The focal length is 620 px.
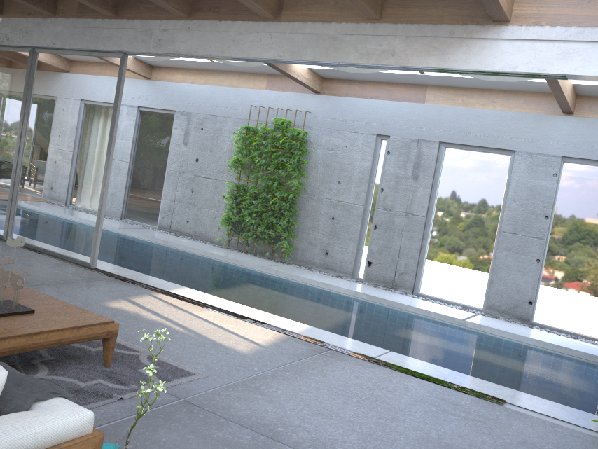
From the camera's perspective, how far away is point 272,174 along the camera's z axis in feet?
37.3

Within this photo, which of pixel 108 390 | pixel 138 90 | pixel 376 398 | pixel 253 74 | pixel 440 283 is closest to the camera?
pixel 108 390

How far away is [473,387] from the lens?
5579 mm

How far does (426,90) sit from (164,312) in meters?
5.94

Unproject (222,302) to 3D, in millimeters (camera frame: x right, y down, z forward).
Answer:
(-892, 903, 7229)

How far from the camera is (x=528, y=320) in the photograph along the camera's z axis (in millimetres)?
9121

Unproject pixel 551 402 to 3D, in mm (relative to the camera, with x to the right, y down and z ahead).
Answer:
(2216, 1561, 5518)

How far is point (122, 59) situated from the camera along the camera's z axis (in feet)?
25.1

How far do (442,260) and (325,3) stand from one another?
511 cm

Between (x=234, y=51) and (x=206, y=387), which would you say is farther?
(x=234, y=51)

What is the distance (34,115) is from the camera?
8.52 metres

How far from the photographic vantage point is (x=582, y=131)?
28.8 feet

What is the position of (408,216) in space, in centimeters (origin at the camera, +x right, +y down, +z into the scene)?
(177, -14, 1008)

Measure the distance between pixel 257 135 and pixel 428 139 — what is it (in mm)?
3201

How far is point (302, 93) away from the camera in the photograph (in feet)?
36.5

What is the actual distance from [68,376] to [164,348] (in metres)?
1.07

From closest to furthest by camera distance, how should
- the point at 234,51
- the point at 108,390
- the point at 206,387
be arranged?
the point at 108,390 < the point at 206,387 < the point at 234,51

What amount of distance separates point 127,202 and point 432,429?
33.9 ft

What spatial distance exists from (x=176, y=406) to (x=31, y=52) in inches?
256

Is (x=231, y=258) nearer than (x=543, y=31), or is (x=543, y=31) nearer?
(x=543, y=31)

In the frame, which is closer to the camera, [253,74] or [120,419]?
[120,419]

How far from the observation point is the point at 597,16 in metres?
4.80

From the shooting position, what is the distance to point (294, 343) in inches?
236
